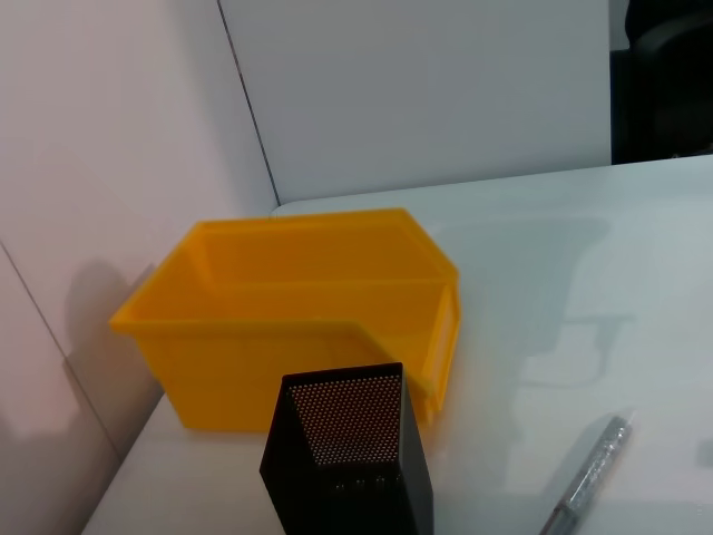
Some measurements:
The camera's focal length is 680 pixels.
- Where along the depth axis is the spot at pixel column 260, row 486, counting from the camera? Answer in a sentence.
- It's roughly 47.1 centimeters from the lens.
- Which is at a greater distance from the camera, the spot at pixel column 679, row 146 or the spot at pixel column 516, row 118? Answer in a sentence.
- I'd go with the spot at pixel column 679, row 146.
- How far back from the lens is the spot at pixel column 417, row 344? Tell me briefly.
- Roughly 55.1 centimeters from the viewpoint.
- Depth reading at the spot at pixel column 153, row 458? Answer in a sentence.
- Its depth is about 51.6 centimeters.
